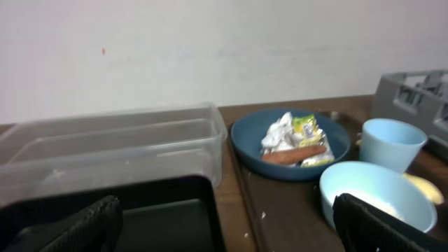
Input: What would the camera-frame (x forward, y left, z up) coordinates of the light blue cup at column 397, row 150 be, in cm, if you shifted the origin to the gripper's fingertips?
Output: (21.3, -23.6, 0.0)
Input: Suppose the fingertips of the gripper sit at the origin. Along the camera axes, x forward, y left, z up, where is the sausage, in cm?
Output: (28.8, -10.9, -1.8)
